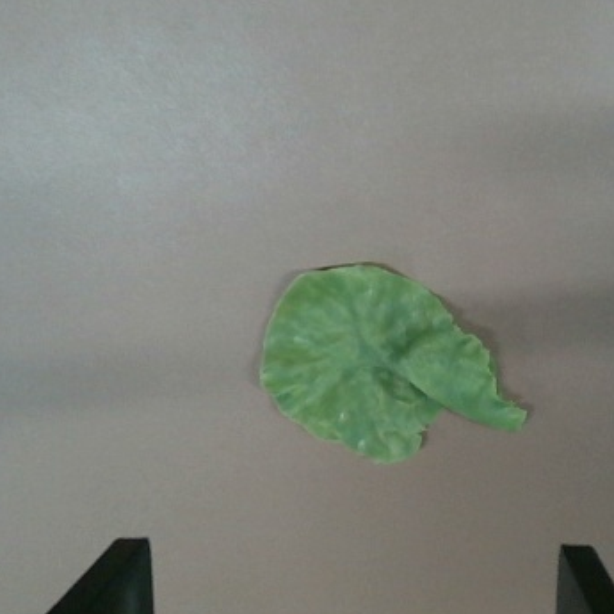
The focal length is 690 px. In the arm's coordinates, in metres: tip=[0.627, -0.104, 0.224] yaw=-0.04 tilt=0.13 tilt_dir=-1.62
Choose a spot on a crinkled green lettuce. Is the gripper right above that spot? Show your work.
Crinkled green lettuce: at (374, 363)
Where the gripper would land: (379, 345)
Offset right in the image ≈ -0.004 m
Offset up in the image ≈ -0.011 m
Image right, in the arm's axes = (cos(yaw), sin(yaw)) = (cos(-0.04), sin(-0.04)) = (0.999, -0.040)
Image up, in the arm's axes = (-sin(yaw), cos(yaw)) = (0.040, 0.999)
Move = offset right × image right + offset up × image up = -0.004 × (0.999, -0.040) + (-0.011) × (0.040, 0.999) = (-0.004, -0.011) m
Goal = tip + move = (0.627, -0.104) + (-0.004, -0.011) = (0.623, -0.115) m
Distance to move = √((-0.004)² + (-0.011)²) = 0.012 m
Lined up (within 0.02 m)? 0.012 < 0.02, so yes
